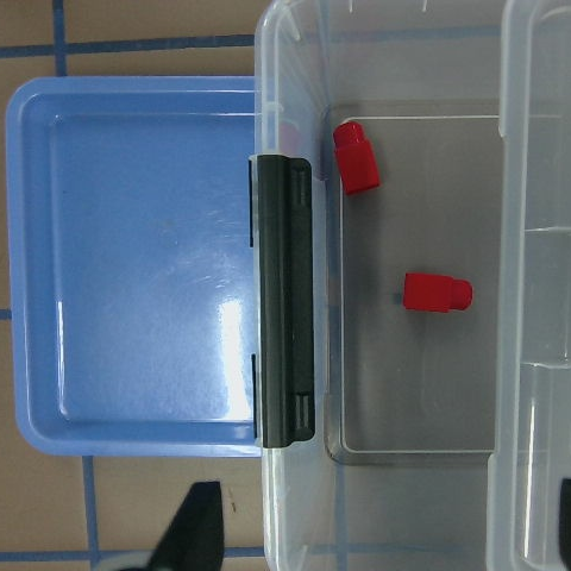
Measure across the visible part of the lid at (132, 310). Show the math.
Physical size ≈ 33.5 cm
Edge pixels: (129, 78), (135, 453)
Apparent size = √((135 − 129)² + (453 − 78)²) = 375 px
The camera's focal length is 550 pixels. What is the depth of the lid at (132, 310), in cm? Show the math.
Depth = focal length × physical size / apparent size = 550 × 33.5 / 375 = 49.1 cm
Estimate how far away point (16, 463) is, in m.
0.524
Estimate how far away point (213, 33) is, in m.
0.497
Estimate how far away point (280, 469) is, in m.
0.347
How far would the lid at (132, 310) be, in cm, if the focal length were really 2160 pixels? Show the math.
Depth = focal length × physical size / apparent size = 2160 × 33.5 / 375 = 193.0 cm
